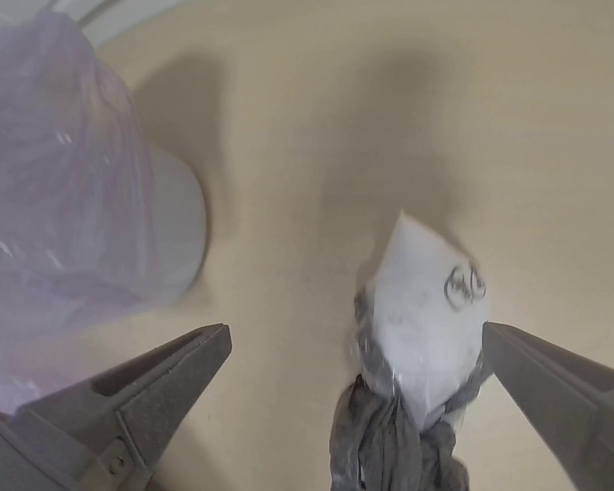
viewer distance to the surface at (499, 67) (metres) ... 0.164
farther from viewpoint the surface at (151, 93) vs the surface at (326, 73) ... surface at (151, 93)
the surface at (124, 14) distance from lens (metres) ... 0.346
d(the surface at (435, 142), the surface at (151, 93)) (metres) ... 0.383
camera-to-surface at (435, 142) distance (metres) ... 0.191
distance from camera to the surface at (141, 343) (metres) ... 0.330
